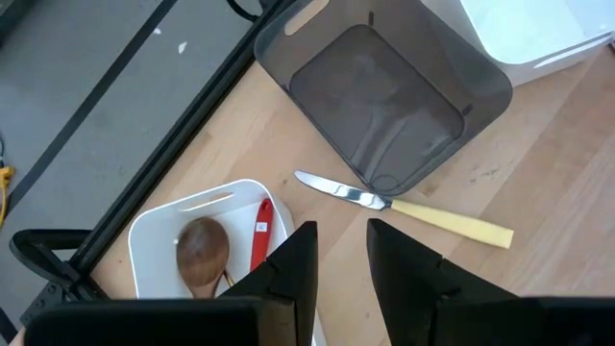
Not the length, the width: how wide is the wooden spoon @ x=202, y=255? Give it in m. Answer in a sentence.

For the wooden spoon @ x=202, y=255, the width is 0.052 m.

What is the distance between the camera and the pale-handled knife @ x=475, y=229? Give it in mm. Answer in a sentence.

The pale-handled knife @ x=475, y=229 sits 283 mm from the camera.

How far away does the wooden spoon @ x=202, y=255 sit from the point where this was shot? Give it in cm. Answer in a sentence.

The wooden spoon @ x=202, y=255 sits 30.9 cm from the camera.

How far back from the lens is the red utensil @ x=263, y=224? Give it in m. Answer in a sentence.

The red utensil @ x=263, y=224 sits 0.295 m from the camera.

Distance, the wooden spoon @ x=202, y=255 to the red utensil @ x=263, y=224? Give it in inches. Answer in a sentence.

The distance of the wooden spoon @ x=202, y=255 from the red utensil @ x=263, y=224 is about 2.9 in.

